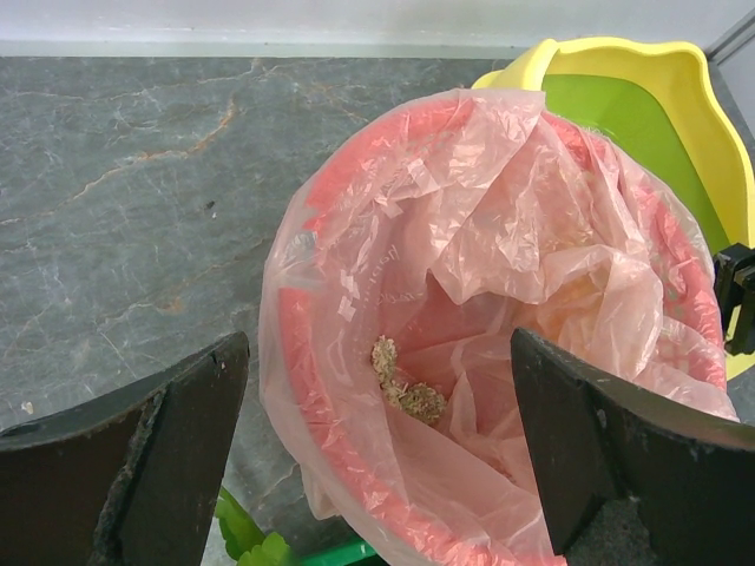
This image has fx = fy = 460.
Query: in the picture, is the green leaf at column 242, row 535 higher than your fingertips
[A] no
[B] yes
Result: A
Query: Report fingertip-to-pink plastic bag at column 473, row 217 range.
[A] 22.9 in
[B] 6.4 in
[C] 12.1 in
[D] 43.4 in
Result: B
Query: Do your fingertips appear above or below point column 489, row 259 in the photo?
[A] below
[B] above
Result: A
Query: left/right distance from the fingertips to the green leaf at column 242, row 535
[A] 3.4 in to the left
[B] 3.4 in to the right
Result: A
